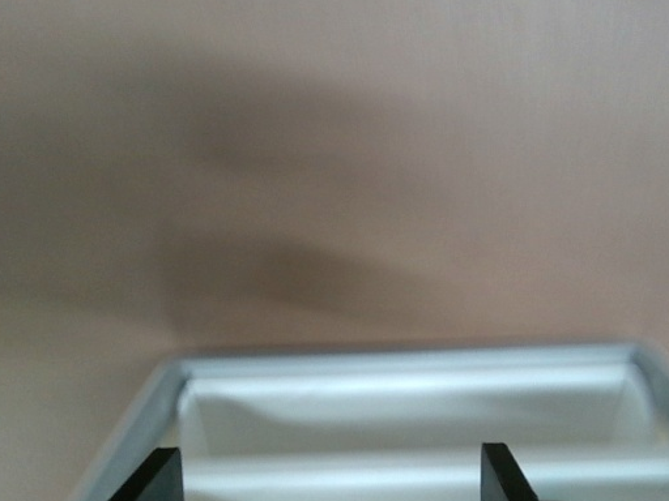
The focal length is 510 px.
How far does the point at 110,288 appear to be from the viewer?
0.29 m

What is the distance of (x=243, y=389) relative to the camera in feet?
0.93

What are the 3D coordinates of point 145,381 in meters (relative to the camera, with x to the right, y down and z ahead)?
(-0.117, 0.082, 0.320)

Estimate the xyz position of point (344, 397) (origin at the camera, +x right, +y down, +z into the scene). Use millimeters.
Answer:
(6, 82, 279)

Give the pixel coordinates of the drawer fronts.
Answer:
(414, 398)

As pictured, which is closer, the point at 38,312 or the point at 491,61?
the point at 491,61

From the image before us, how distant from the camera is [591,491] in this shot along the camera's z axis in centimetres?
20.6

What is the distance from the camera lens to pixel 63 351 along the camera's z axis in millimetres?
316

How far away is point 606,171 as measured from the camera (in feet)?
0.79

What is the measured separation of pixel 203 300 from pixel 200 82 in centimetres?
11.8

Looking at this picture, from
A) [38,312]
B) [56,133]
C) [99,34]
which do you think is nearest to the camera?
[99,34]

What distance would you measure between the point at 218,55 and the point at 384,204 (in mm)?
105

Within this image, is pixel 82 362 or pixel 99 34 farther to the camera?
pixel 82 362

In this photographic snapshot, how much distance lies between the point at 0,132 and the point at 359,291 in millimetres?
199

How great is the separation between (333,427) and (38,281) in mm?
187

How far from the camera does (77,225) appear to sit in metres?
0.28

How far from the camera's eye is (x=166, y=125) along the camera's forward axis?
0.25 metres

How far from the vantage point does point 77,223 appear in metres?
0.28
